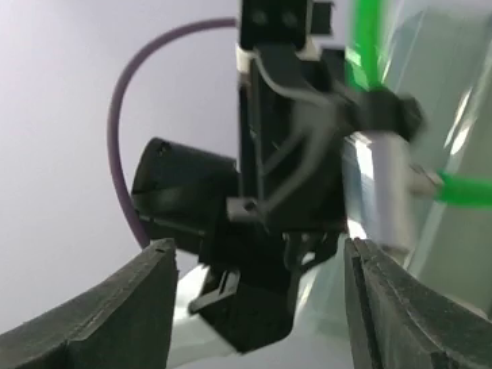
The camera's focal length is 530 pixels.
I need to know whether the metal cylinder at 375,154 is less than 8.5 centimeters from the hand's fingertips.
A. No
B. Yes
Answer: B. Yes
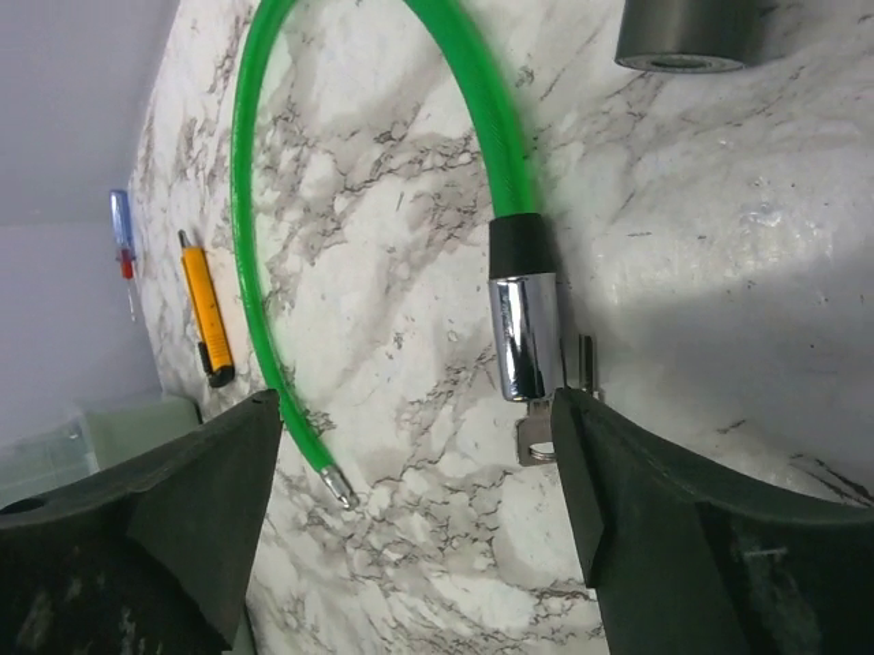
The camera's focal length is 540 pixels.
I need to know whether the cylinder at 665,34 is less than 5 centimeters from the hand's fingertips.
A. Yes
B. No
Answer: B. No
